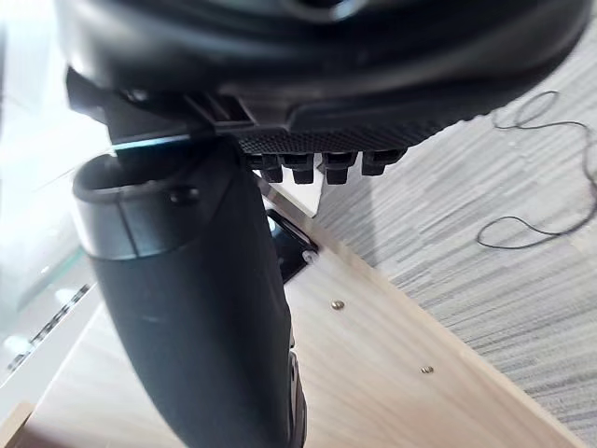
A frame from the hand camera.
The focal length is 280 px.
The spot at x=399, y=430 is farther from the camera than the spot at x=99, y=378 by 36 mm.
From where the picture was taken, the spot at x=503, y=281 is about 881 mm away.
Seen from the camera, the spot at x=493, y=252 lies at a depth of 964 mm.
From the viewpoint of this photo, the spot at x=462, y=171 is 1345 mm away.
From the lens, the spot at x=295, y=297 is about 179 mm away.
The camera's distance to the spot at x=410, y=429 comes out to 252 mm.
